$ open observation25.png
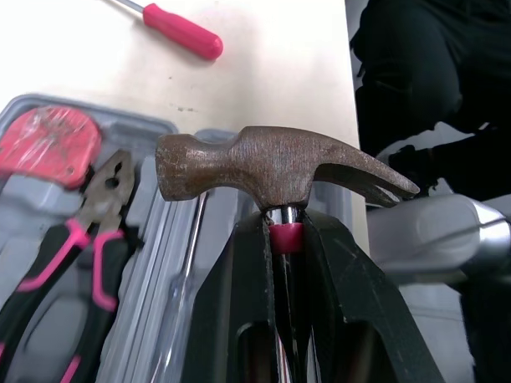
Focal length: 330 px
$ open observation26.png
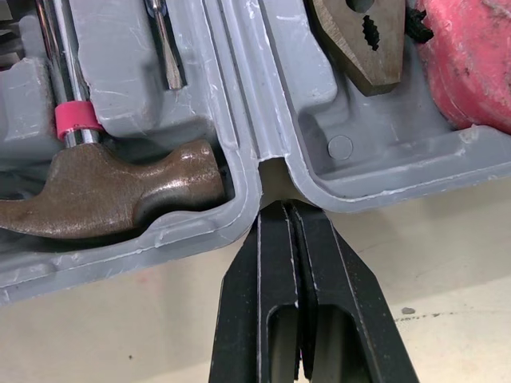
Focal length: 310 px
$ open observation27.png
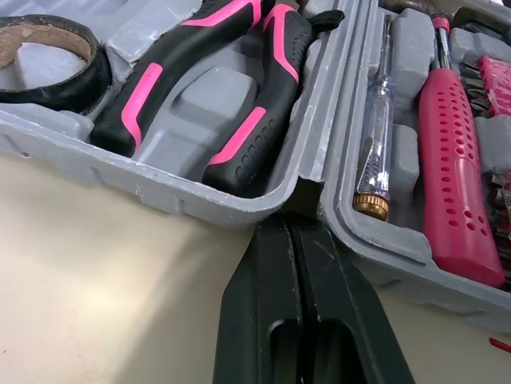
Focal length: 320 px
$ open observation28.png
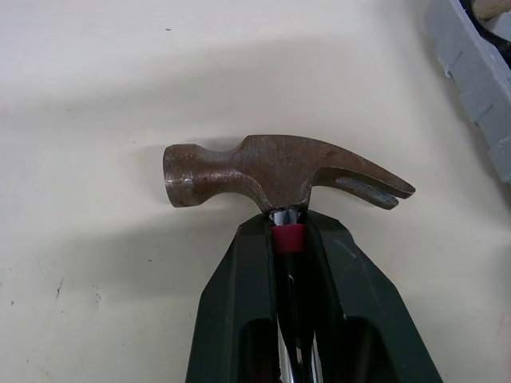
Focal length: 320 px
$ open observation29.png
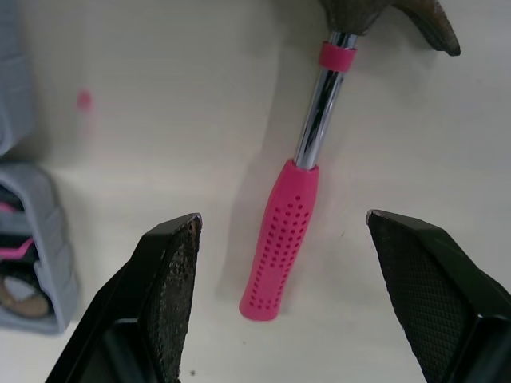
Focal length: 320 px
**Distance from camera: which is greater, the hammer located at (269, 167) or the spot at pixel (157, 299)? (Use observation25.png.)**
the spot at pixel (157, 299)

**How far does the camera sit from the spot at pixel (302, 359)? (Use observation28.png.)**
7.7 cm

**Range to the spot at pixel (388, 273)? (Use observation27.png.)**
8.2 cm

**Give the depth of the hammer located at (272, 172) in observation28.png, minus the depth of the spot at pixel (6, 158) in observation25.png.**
-11.2 cm

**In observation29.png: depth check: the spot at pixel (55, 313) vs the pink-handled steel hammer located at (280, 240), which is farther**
the spot at pixel (55, 313)

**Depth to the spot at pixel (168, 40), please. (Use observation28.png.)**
14.3 cm

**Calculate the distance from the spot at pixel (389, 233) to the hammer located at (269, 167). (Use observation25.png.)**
31.4 cm

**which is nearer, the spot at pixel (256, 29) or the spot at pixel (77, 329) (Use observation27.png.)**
the spot at pixel (77, 329)

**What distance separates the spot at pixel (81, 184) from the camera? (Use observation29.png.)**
15.9 cm

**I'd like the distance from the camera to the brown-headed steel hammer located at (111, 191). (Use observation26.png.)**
8.5 cm

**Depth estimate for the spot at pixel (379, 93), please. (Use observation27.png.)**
12.4 cm

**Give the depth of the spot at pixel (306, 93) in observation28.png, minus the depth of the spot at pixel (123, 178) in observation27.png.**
4.9 cm

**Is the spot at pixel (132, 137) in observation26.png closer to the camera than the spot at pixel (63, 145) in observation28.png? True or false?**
true

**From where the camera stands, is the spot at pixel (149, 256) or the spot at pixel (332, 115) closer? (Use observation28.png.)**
the spot at pixel (149, 256)

